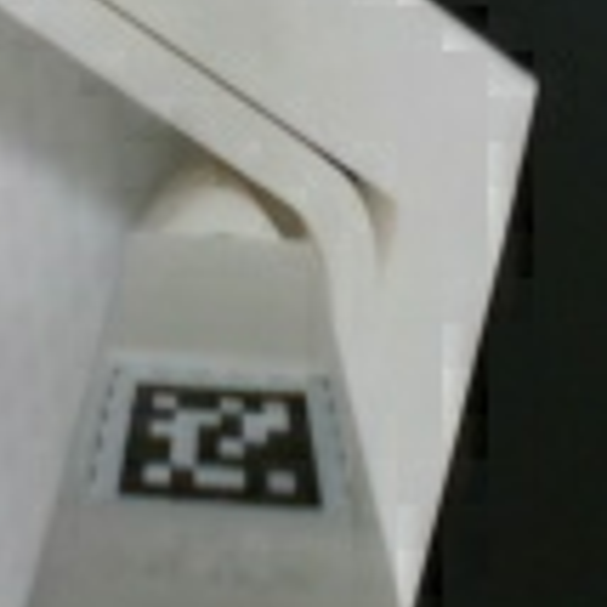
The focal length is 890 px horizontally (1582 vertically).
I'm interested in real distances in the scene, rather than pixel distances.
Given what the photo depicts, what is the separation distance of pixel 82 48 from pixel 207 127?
2.3 centimetres

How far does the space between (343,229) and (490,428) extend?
58mm

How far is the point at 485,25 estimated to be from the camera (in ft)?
0.64

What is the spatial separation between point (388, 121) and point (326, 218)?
0.01 metres

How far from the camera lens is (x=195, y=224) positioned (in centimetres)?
16.4

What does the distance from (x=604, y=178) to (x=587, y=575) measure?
0.05m

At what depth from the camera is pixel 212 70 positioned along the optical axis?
15.9cm

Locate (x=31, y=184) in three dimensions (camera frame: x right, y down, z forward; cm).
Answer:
(-5.5, -1.4, 17.7)

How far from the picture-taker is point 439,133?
0.17 metres

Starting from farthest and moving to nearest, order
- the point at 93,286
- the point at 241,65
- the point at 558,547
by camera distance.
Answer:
the point at 558,547 > the point at 93,286 > the point at 241,65

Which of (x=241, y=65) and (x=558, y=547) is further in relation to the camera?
(x=558, y=547)

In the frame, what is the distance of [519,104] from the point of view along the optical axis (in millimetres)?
171

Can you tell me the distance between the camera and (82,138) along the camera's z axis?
178 millimetres

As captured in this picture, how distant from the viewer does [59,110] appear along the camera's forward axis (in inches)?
6.93

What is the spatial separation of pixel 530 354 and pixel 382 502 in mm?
50

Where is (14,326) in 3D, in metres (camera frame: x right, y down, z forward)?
(-0.059, 0.003, 0.179)

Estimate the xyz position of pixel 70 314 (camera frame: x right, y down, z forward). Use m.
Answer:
(-0.048, 0.001, 0.181)

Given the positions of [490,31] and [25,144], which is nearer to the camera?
[25,144]

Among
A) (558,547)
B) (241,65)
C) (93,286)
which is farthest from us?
(558,547)

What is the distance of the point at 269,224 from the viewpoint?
16.5 cm

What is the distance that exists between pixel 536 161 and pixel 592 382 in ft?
0.11

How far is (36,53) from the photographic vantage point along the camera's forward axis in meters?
0.17

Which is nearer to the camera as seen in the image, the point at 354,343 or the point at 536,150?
the point at 354,343
